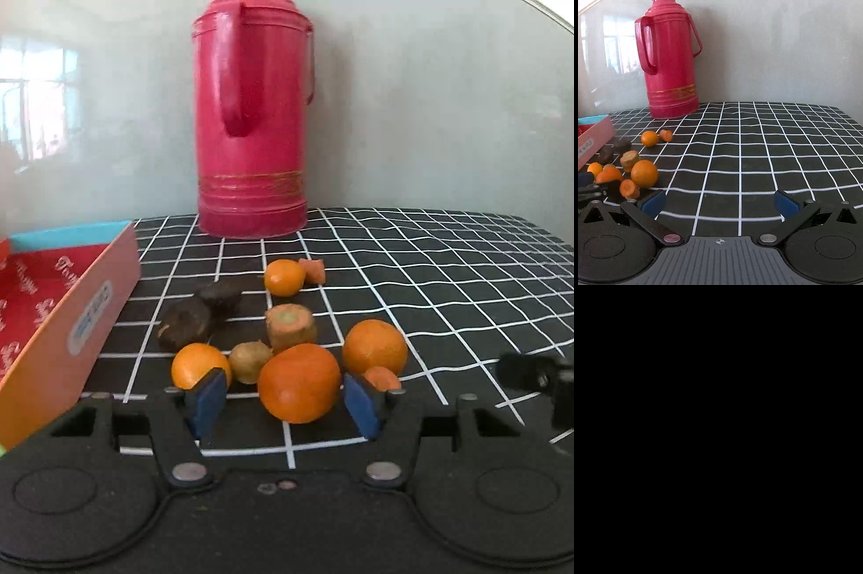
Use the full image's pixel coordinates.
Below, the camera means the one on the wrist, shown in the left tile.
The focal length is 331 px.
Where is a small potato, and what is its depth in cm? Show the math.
Location: (250, 360)
Edge pixels: (236, 379), (259, 340)
Span in pixels = √((259 - 236)² + (379 - 340)²) = 45 px
Physical span ≈ 2.5 cm
Distance = focal length · physical span / span in pixels = 331 · 2.5 / 45 = 18.4 cm
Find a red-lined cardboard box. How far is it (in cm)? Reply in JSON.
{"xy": [88, 309], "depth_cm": 18.6}
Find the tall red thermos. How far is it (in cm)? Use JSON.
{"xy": [252, 119], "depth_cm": 31.6}
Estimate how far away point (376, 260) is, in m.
0.337
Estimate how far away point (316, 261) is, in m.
0.289
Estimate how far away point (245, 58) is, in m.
0.273
